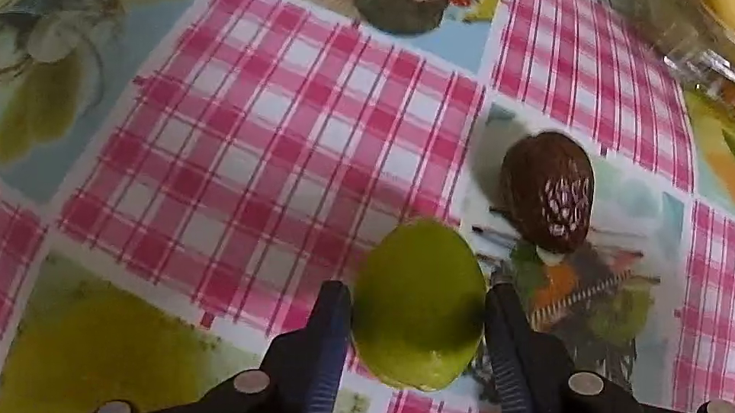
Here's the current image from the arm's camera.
Suppose the robot spins its wrist half a turn around the camera's viewing axis. Would the green fruit at (418, 305) then appear left or right of the dark avocado?
A. left
B. right
B. right
If the green fruit at (418, 305) drifted to the right in the image and the dark avocado didn't move, would the two get closer horizontally?
A. no
B. yes
B. yes
